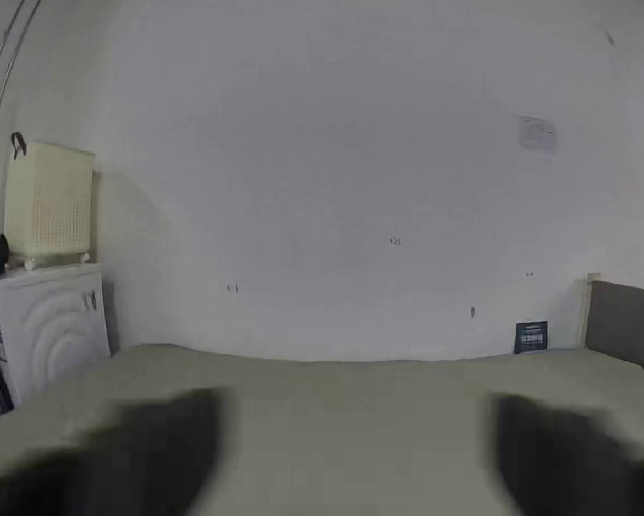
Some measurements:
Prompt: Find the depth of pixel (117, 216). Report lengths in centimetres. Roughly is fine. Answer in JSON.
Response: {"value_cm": 125}

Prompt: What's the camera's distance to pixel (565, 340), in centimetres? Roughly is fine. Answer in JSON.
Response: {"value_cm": 113}

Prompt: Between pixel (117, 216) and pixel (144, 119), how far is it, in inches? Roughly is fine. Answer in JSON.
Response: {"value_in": 18}

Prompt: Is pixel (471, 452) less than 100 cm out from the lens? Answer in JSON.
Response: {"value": true}

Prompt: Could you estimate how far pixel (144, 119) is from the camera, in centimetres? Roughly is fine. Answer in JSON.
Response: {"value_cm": 121}

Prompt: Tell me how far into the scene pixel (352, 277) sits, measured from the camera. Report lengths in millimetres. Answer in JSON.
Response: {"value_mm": 1189}

